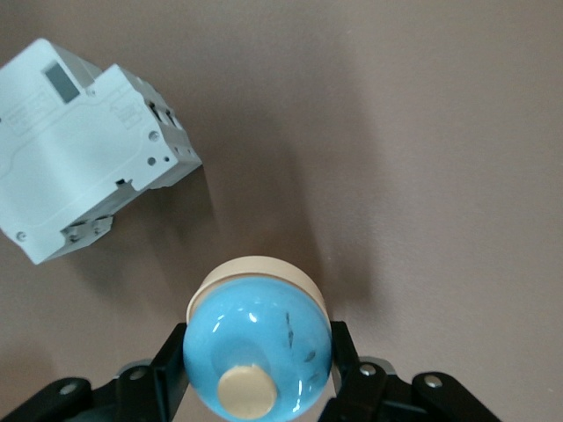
camera-to-spot at (480, 362) minus camera-to-bell at (258, 339)? Answer in a sentence.
=> In this image, the spot at (480, 362) is behind the bell at (258, 339) by roughly 53 millimetres.
Work out how far the spot at (161, 337) is from the camera's viewpoint. Answer in a sentence.
=> The distance from the camera to the spot at (161, 337) is 172 millimetres.
What's the camera depth reading for the spot at (105, 283)? Answer in a sentence.
=> In camera coordinates, the spot at (105, 283) has a depth of 170 millimetres.
In this picture, how far from the camera is the spot at (427, 281)? Answer in a sentence.
=> The distance from the camera to the spot at (427, 281) is 165 millimetres.
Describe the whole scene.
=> A shiny blue dome-shaped object with a cream base and a cream knob sits between two black gripper fingers at the bottom of the view. A white, boxy plastic device with small screws and slots lies at the upper left. Both are on a plain brownish-beige surface with soft shadows.
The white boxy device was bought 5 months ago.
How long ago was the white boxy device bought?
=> It was bought 5 months ago.
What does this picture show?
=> It shows a glossy blue and cream rounded object between black gripper fingers, with a white plastic device nearby on a plain beige-brown surface.
